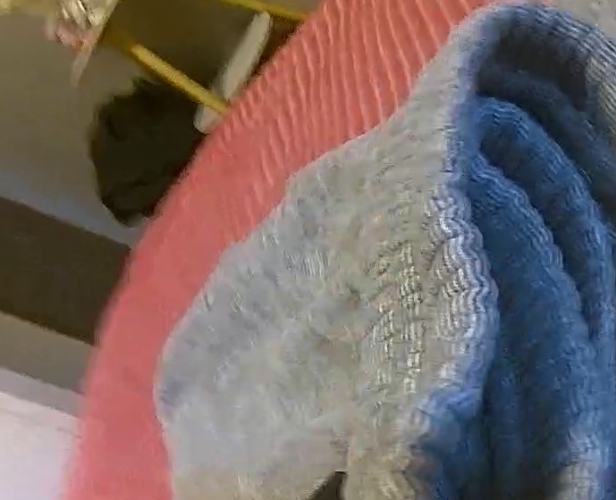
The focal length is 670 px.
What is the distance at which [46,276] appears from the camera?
9.510 feet

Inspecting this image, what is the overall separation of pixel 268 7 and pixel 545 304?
1.936m

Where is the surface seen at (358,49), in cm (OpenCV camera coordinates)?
(2.6, -12.3, 39.6)

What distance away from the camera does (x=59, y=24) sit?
1.620 m

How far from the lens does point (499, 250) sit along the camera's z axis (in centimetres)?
11.0

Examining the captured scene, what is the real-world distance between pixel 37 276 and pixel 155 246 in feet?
8.161

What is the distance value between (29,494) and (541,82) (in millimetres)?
2043

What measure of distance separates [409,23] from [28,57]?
2176 millimetres

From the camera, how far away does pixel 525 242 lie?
109mm

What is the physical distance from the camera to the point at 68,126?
2.407 m

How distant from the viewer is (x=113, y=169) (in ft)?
6.514

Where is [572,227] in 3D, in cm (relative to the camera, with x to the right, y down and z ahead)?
(4.8, -0.5, 11.5)

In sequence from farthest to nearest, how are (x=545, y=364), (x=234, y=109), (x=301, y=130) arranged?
(x=234, y=109) → (x=301, y=130) → (x=545, y=364)

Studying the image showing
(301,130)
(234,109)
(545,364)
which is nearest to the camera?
(545,364)

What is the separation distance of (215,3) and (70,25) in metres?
0.486

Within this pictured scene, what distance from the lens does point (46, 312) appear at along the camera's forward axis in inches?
118.86

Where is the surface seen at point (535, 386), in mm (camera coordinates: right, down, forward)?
(37, 22, 102)

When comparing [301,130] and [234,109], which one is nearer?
[301,130]

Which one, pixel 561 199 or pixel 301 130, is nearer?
pixel 561 199

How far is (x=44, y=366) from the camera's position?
3111 millimetres

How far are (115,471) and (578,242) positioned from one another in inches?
19.88

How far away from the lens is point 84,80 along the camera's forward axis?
2231 millimetres
